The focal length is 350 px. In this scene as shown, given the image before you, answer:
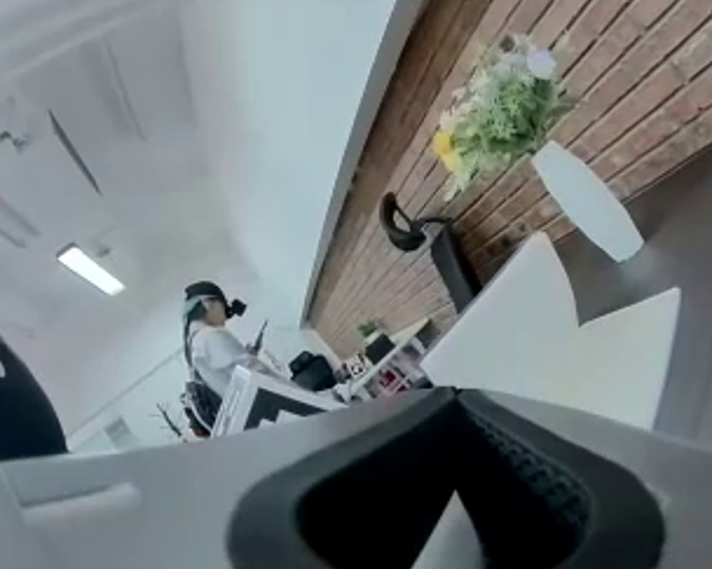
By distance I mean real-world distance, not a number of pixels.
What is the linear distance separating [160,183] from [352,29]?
295.2 cm

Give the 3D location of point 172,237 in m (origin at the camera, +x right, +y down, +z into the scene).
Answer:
(-2.082, -0.464, 3.965)

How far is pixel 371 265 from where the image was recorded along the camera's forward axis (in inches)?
73.89

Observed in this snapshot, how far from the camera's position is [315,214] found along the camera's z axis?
65.39 inches

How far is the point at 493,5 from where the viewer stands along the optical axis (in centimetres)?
52.9

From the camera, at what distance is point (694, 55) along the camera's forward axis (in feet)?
0.99

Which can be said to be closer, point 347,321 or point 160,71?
point 160,71

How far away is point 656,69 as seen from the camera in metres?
0.37

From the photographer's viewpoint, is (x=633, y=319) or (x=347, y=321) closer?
(x=633, y=319)

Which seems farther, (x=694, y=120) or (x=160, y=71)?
(x=160, y=71)

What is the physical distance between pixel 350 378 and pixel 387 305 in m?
0.54

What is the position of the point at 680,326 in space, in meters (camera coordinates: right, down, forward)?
(0.271, 0.050, 0.224)

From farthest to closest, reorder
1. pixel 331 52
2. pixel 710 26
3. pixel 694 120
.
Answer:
pixel 331 52
pixel 694 120
pixel 710 26

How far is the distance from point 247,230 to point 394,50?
2.90 m

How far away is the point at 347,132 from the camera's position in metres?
1.01

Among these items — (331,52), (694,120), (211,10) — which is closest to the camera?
(694,120)

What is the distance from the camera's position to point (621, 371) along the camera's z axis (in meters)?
0.26

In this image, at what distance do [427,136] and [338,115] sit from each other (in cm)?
28.1

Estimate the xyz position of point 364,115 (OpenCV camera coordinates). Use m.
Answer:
(0.007, -0.481, 0.953)

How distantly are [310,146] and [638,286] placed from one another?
119.3cm

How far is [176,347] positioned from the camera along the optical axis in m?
4.24

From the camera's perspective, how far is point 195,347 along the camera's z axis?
1367 mm

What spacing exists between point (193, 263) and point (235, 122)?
2.93m
